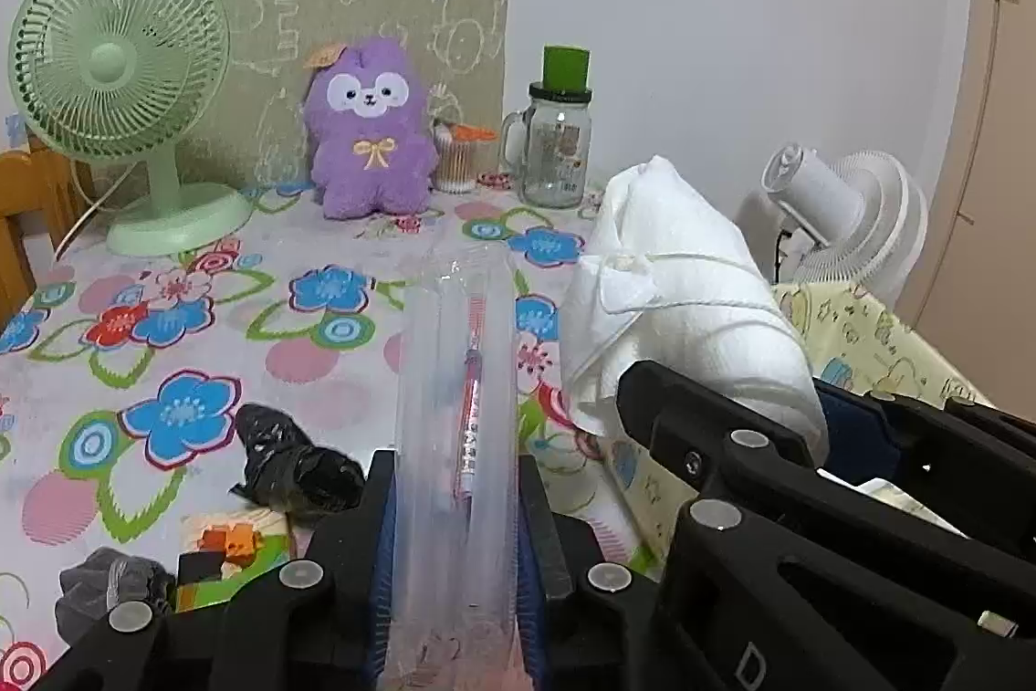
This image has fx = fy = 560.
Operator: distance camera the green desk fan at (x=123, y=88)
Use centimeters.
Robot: 39 cm
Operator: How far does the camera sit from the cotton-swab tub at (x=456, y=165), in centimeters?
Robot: 65 cm
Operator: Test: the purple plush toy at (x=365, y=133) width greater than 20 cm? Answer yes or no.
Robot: no
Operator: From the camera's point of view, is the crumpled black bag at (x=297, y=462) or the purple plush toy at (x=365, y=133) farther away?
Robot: the purple plush toy
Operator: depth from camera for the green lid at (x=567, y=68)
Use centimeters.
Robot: 56 cm
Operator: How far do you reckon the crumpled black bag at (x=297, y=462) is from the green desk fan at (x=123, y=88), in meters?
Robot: 0.37 m
